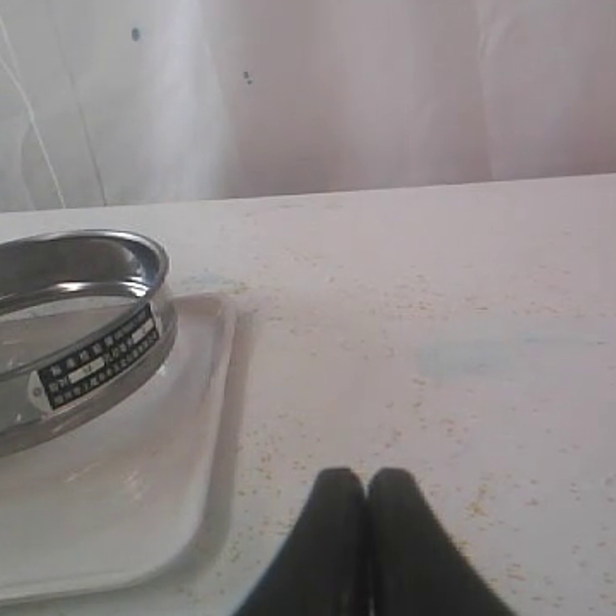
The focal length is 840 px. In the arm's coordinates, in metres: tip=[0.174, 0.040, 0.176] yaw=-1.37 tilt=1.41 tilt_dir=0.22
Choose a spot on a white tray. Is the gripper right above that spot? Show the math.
White tray: at (60, 515)
Spot straight below the gripper: below the image
Error right in the image: about -0.162 m
Error up in the image: about 0.224 m
Image right, in the arm's axes = (cos(yaw), sin(yaw)) = (cos(-1.37), sin(-1.37)) = (0.199, -0.980)
Image up, in the arm's axes = (-sin(yaw), cos(yaw)) = (0.980, 0.199)
Move = error right * image right + error up * image up = -0.162 * (0.199, -0.980) + 0.224 * (0.980, 0.199) = (0.187, 0.203) m
Target = tip + move = (0.174, 0.040) + (0.187, 0.203) = (0.361, 0.243) m
Length of the move = sqrt(0.187^2 + 0.203^2) = 0.276 m
Lined up (within 0.02 m)? 0.276 >= 0.02, so no
